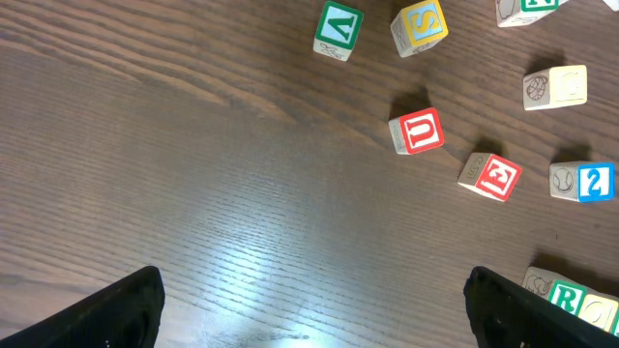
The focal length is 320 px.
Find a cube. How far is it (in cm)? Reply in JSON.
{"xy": [418, 24], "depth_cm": 23.5}
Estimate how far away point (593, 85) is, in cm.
27.3
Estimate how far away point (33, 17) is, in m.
0.25
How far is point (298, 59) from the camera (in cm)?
26.3
